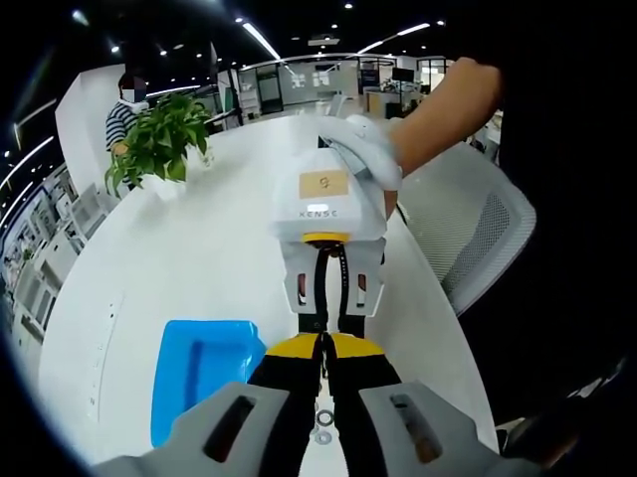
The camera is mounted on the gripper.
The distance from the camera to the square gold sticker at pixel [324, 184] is 10 centimetres.
